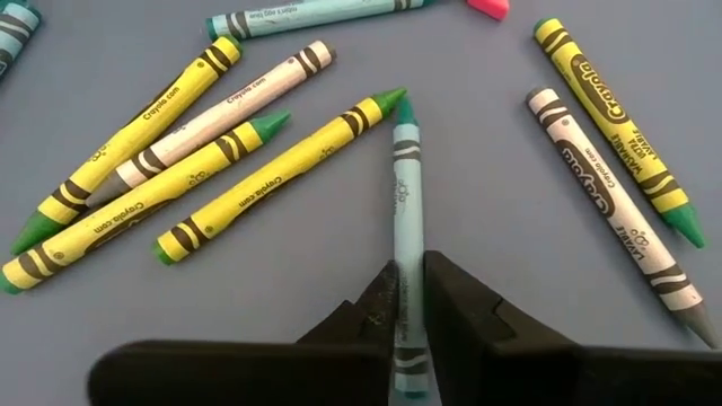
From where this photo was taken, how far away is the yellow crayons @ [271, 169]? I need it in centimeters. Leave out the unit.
11.0

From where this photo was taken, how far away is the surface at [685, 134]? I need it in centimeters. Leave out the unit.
12.6

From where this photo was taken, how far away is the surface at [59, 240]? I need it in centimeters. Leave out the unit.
10.2

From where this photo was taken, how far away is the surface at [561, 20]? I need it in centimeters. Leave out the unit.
13.8

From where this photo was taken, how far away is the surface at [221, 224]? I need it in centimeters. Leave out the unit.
10.7

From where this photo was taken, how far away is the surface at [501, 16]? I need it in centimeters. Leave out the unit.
13.5

